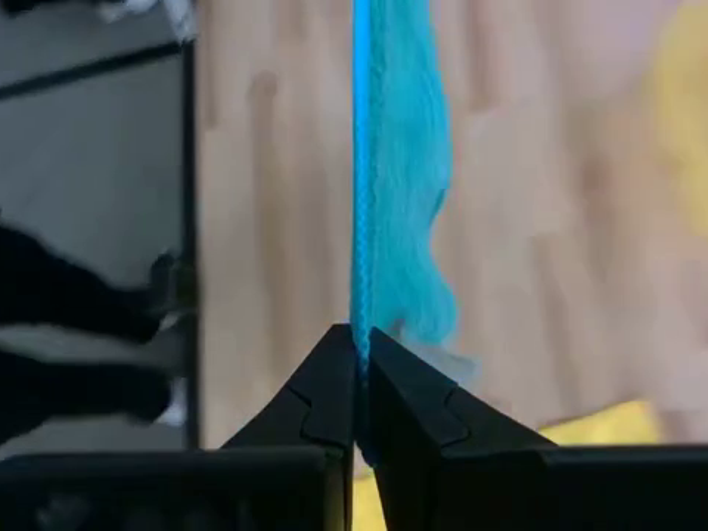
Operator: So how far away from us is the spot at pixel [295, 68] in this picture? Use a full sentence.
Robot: In this image, the depth of the spot at pixel [295, 68] is roughly 52.2 cm.
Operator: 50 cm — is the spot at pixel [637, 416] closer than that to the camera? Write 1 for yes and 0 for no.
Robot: 1
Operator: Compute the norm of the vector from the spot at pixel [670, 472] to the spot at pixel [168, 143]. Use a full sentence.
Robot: The straight-line distance between the spot at pixel [670, 472] and the spot at pixel [168, 143] is 164.8 cm.
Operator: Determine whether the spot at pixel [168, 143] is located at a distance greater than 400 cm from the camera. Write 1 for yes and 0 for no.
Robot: 0
